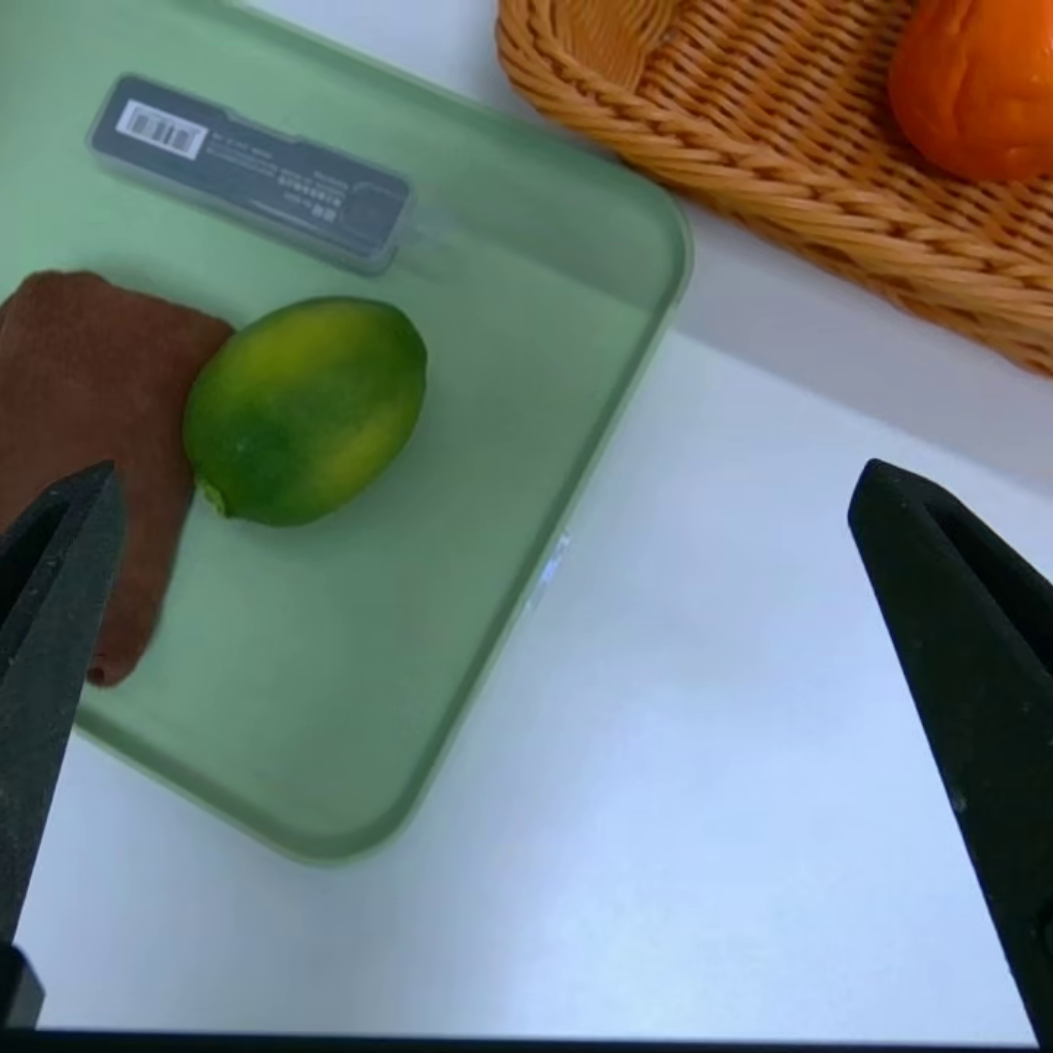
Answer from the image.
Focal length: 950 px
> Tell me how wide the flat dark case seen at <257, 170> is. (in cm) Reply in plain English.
I'd estimate 3.5 cm.
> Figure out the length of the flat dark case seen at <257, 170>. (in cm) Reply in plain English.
About 12.5 cm, I think.
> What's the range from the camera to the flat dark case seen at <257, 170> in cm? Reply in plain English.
About 35.2 cm from the camera.
